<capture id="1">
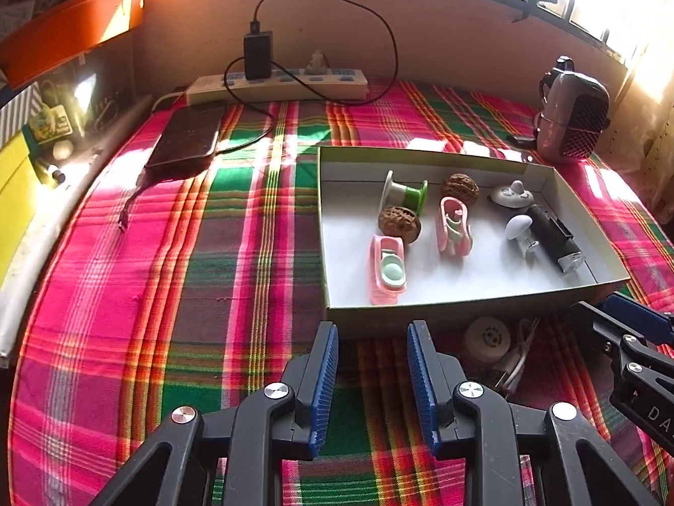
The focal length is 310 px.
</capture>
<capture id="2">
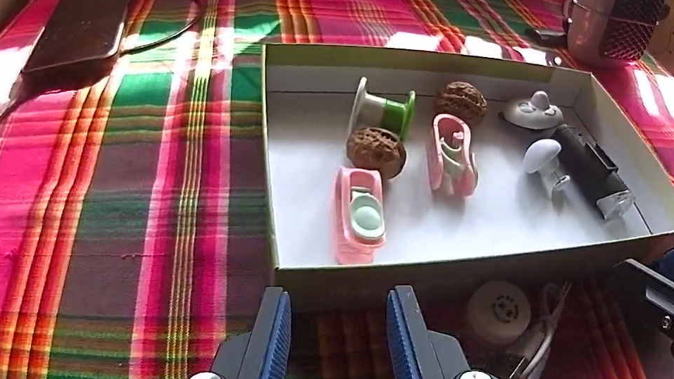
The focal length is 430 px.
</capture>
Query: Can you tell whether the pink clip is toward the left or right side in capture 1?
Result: Right.
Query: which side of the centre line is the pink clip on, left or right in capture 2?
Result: Right.
